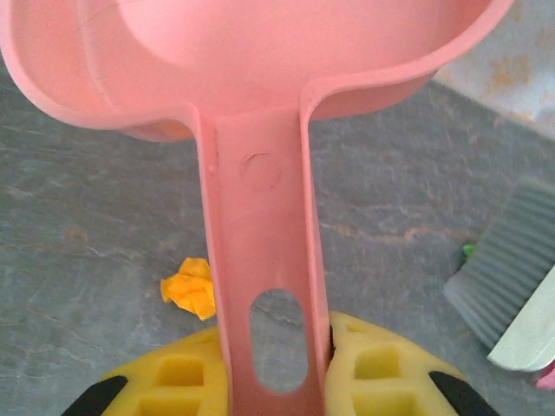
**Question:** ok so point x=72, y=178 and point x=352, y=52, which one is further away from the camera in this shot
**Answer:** point x=72, y=178

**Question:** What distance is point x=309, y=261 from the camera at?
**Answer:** 71 millimeters

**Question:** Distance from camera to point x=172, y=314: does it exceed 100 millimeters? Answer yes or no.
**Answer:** yes

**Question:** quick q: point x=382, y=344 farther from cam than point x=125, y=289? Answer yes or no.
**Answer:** no

